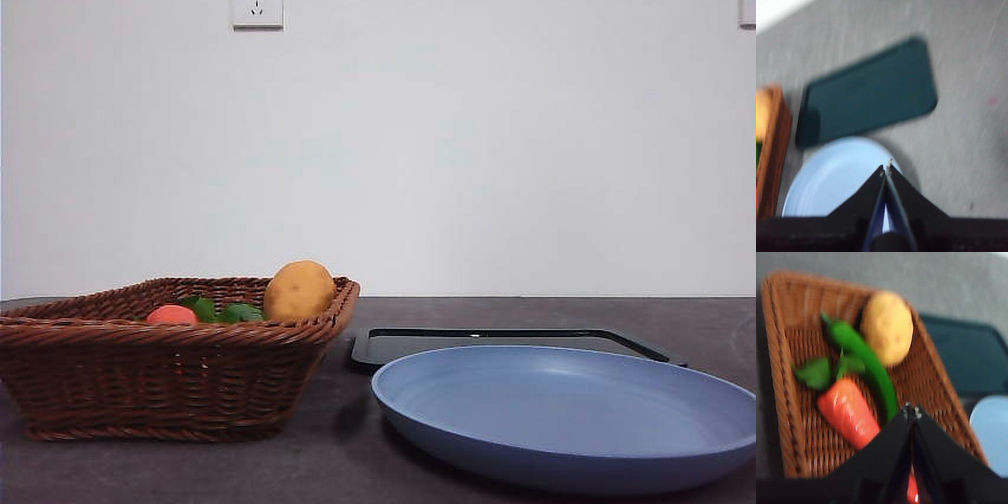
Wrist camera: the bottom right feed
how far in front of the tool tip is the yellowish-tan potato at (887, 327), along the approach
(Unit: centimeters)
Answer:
Approximately 25.5 cm
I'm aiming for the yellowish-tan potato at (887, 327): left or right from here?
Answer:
Left
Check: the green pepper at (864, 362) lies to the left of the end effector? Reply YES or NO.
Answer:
YES
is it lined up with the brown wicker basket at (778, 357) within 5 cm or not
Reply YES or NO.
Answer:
NO
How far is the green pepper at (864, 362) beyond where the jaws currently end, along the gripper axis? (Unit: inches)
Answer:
Approximately 9.1 in
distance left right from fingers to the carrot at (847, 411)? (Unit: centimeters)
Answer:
6.1 cm to the left
